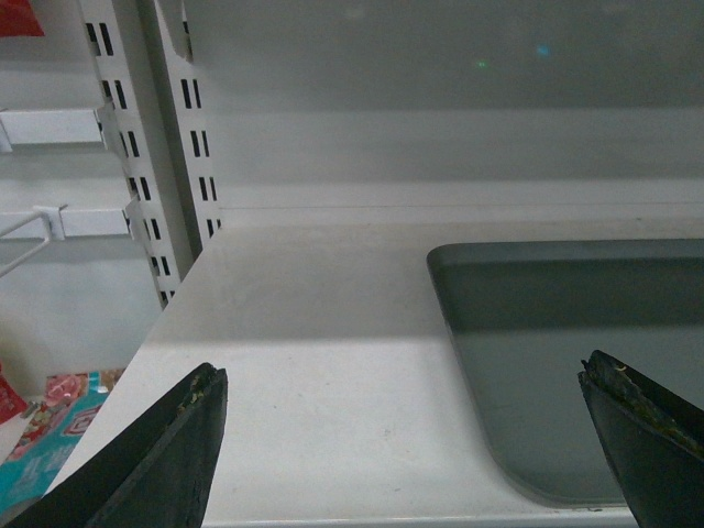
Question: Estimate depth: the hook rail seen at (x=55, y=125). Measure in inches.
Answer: Depth: 16.6 inches.

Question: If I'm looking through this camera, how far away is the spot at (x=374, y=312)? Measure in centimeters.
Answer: Maybe 35.7 centimeters.

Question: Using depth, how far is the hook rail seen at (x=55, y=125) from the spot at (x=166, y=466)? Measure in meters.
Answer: About 0.466 meters, straight-line.

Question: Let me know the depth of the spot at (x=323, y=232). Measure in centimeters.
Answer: Looks like 49.1 centimeters.

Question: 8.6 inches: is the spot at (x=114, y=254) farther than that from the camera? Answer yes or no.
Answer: Yes

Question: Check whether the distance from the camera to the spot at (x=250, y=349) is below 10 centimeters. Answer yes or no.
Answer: No

